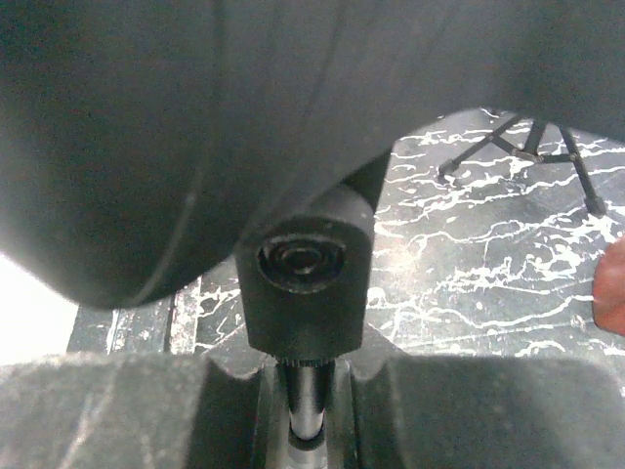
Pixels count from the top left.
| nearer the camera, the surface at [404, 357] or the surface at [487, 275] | the surface at [404, 357] |
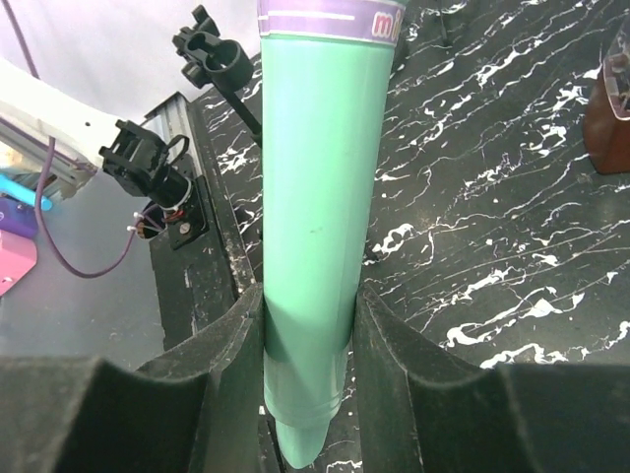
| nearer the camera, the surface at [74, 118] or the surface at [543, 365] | the surface at [543, 365] |
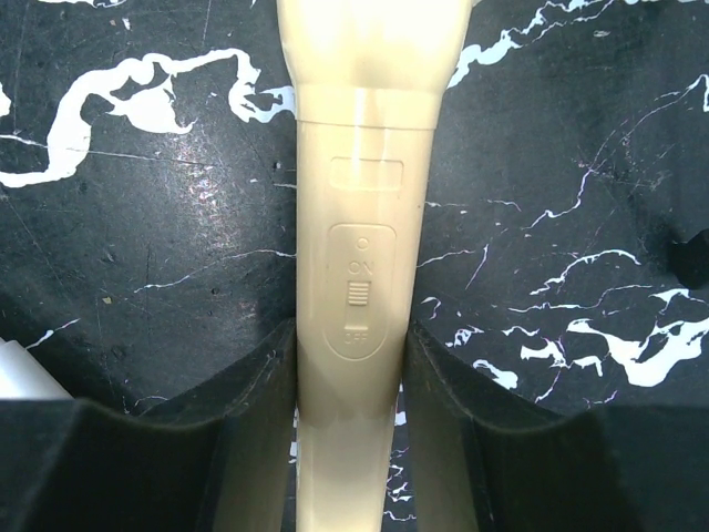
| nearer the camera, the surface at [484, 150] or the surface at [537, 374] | the surface at [484, 150] |
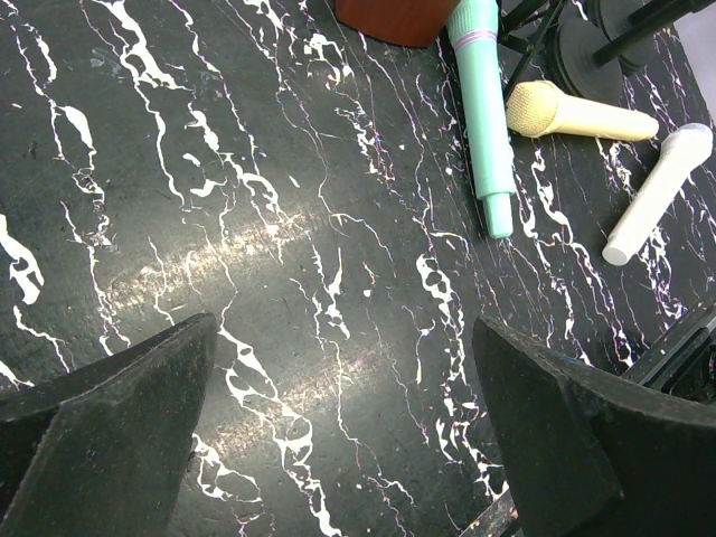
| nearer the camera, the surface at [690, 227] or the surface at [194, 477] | the surface at [194, 477] |
